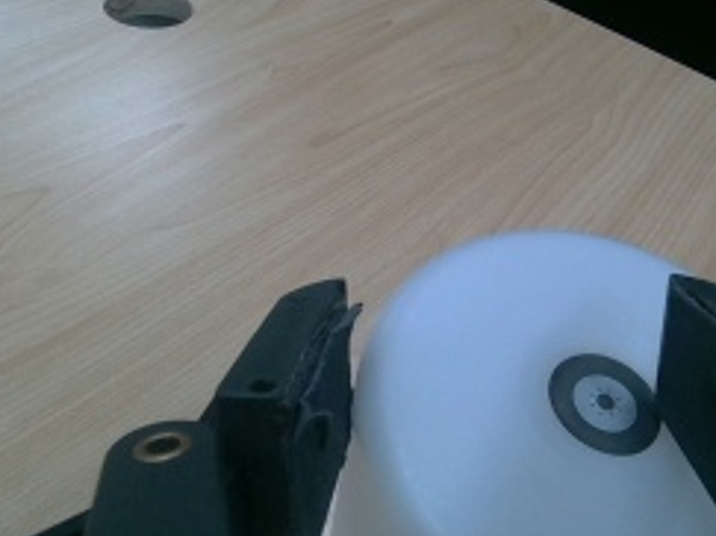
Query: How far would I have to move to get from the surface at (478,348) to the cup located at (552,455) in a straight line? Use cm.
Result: 1.8 cm
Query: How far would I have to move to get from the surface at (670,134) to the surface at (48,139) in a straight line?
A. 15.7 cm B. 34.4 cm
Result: B
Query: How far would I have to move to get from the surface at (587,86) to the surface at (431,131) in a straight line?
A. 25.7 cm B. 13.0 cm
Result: B
